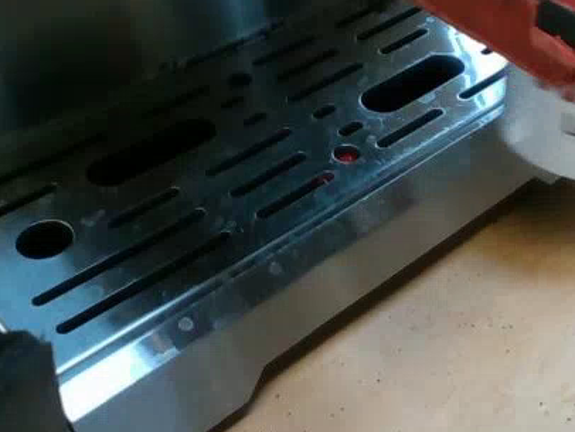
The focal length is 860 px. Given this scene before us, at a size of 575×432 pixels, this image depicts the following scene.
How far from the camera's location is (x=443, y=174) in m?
0.338

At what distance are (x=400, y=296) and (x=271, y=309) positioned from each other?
0.270 ft

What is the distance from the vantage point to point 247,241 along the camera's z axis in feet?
1.001

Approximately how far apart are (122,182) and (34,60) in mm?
56

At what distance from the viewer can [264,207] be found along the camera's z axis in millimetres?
319

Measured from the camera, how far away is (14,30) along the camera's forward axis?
0.319 metres

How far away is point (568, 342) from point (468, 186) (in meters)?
0.073

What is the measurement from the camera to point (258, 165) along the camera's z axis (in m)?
0.337

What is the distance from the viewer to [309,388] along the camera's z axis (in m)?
0.327

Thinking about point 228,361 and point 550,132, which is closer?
point 228,361

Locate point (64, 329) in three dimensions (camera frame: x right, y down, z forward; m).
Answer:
(-0.072, 0.037, 0.284)

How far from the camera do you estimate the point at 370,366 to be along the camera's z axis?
33.3cm

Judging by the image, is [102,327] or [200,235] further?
[200,235]

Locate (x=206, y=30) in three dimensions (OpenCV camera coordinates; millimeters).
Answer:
(-37, -84, 387)

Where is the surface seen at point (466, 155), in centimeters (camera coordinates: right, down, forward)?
(7.2, -2.5, 34.4)

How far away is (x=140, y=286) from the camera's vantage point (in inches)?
11.59

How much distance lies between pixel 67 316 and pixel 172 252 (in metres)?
0.041

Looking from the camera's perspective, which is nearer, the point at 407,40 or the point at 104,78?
the point at 104,78

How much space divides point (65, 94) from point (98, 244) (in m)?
0.077

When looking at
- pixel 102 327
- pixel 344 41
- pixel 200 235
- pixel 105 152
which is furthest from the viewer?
pixel 344 41

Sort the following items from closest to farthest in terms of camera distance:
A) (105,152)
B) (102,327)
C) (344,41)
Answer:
(102,327) → (105,152) → (344,41)

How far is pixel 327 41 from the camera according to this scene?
403 millimetres

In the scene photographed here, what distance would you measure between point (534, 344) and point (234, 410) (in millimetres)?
122
